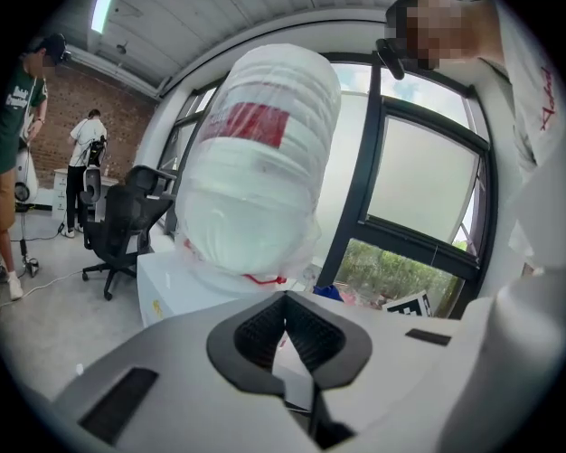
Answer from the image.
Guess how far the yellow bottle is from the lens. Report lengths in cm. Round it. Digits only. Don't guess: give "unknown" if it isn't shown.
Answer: unknown
